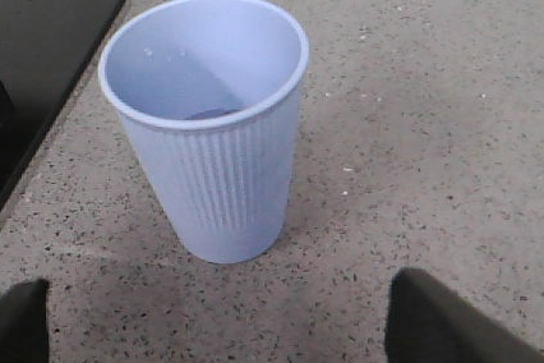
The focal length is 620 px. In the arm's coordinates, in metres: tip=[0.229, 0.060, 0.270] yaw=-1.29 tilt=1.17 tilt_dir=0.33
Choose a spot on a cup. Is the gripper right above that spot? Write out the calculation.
Cup: at (203, 73)
Spot straight below the gripper: below the picture
Error right in the picture ≈ -0.013 m
Error up in the picture ≈ 0.165 m
Picture right, in the arm's axes = (cos(yaw), sin(yaw)) = (cos(-1.29), sin(-1.29)) = (0.277, -0.961)
Picture up, in the arm's axes = (-sin(yaw), cos(yaw)) = (0.961, 0.277)
Move = error right · picture right + error up · picture up = -0.013 · (0.277, -0.961) + 0.165 · (0.961, 0.277) = (0.155, 0.058) m
Goal = tip + move = (0.229, 0.060) + (0.155, 0.058) = (0.384, 0.118) m
Length of the move = √(0.155² + 0.058²) = 0.165 m
Lined up (within 0.02 m)? 0.165 ≥ 0.02, so no
